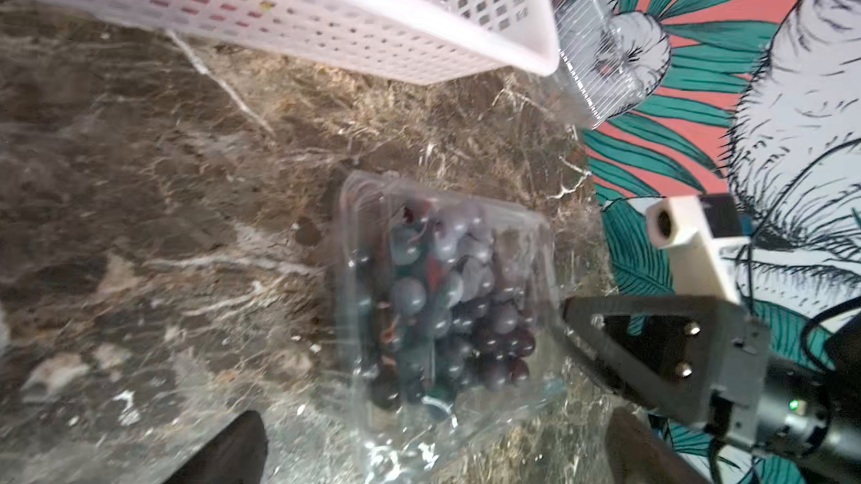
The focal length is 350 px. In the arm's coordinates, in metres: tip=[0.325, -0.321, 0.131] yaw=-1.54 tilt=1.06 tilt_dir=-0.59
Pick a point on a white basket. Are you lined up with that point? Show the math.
White basket: pixel (414, 2)
Going straight down, the gripper lands at: (258, 396)
Gap right in the image ≈ -0.003 m
Gap up in the image ≈ 0.144 m
Image right, in the arm's axes = (cos(yaw), sin(yaw)) = (cos(-1.54), sin(-1.54)) = (0.031, -1.000)
Image up, in the arm's axes = (-sin(yaw), cos(yaw)) = (1.000, 0.031)
Move = gap right × image right + gap up × image up = -0.003 × (0.031, -1.000) + 0.144 × (1.000, 0.031) = (0.144, 0.007) m
Target = tip + move = (0.325, -0.321) + (0.144, 0.007) = (0.469, -0.314) m
Distance to move = √(0.144² + 0.007²) = 0.144 m
Lined up (within 0.02 m)? 0.144 ≥ 0.02, so no
